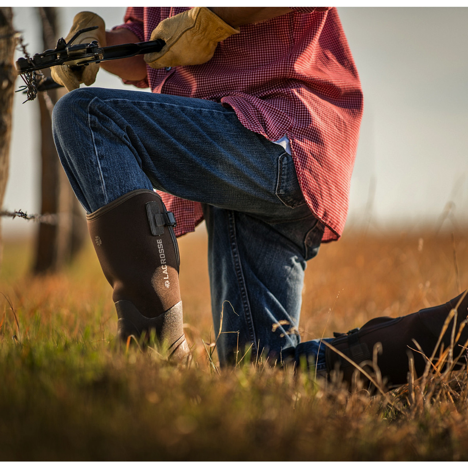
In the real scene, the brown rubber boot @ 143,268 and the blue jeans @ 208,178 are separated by 0.24 m, point to point.
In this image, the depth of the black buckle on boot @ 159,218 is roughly 1.27 m.
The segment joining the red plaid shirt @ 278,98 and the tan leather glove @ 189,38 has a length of 0.22 m.
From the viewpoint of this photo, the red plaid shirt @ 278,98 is 1.41 m away.
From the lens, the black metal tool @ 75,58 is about 1.35 m away.
